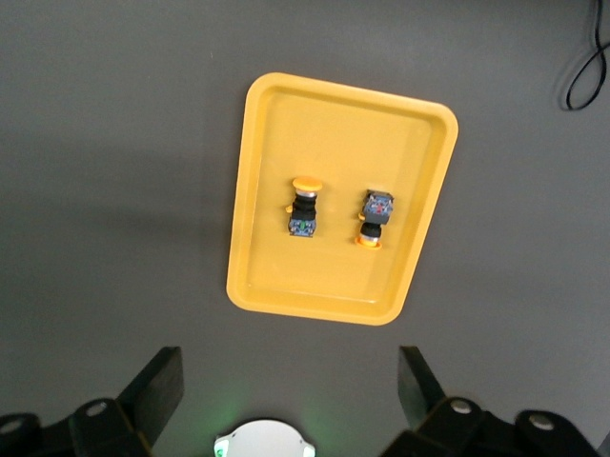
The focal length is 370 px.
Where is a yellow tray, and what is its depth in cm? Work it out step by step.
Pixel: (358, 140)
Endpoints: (314, 317), (357, 88)
Size in the image = sqrt((357 - 314)^2 + (317 - 88)^2) = 233 px
Actual size ≈ 33.3 cm
Depth = focal length * actual size / size in the image = 370 * 33.3 / 233 = 52.9 cm
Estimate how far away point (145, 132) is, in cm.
47.7
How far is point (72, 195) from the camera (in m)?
0.504
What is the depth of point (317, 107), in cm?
46.9
